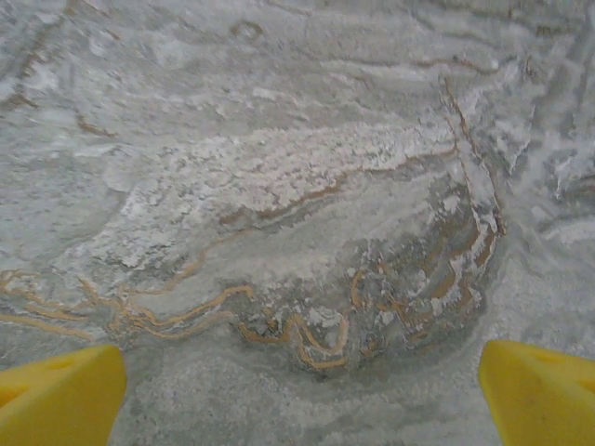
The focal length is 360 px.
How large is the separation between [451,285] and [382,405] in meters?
0.051

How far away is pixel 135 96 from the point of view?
14.7cm

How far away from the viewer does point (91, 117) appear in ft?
0.463

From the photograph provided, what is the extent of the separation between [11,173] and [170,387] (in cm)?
9.6

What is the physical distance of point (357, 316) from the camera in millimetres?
130

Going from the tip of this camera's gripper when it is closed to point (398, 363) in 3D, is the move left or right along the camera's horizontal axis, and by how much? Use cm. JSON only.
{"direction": "right", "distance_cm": 3.4}

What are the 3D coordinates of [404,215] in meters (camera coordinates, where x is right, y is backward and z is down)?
(0.043, -0.146, -0.003)

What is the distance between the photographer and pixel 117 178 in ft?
0.441

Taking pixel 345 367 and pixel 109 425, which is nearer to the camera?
pixel 109 425

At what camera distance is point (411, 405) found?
12.3cm

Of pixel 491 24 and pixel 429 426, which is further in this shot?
pixel 491 24

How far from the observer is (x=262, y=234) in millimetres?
135

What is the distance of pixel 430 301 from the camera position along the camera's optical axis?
136mm

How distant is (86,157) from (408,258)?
0.128m

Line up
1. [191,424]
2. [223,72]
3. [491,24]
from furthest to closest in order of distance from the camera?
[491,24] → [223,72] → [191,424]

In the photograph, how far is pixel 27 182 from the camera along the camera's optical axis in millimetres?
129

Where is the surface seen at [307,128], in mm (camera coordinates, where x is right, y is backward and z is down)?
(4, -153, -40)

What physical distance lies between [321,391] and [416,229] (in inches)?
2.80

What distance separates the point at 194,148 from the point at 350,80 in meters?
0.077

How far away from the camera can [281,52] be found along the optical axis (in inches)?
6.48

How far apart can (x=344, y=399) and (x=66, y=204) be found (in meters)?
0.118

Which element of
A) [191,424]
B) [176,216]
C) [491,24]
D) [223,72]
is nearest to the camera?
[191,424]

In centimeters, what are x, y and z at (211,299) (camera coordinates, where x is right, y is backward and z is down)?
(-3.0, -12.5, 2.6)

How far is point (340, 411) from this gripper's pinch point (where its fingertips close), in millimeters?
39

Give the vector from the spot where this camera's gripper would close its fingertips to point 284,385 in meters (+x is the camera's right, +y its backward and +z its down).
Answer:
(-0.006, -0.026, 0.018)

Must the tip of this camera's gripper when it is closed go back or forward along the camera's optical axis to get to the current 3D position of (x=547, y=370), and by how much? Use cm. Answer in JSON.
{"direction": "back", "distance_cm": 2.1}
